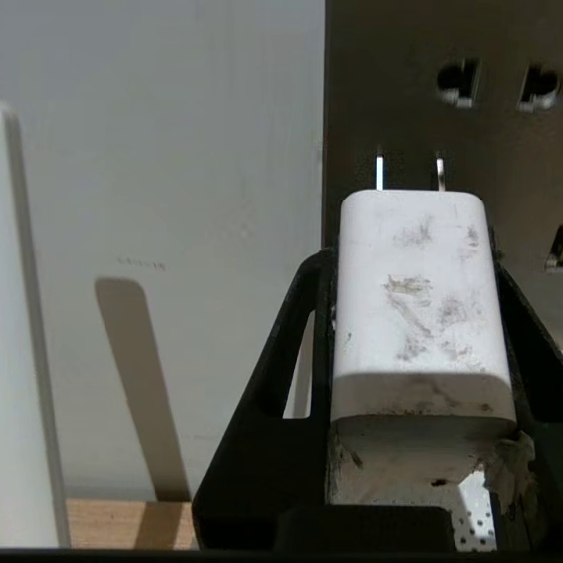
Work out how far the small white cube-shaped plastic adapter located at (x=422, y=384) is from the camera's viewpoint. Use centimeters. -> 8.4 centimeters
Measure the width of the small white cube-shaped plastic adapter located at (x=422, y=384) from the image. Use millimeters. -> 29 millimeters
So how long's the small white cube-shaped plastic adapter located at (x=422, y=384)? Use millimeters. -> 58 millimeters
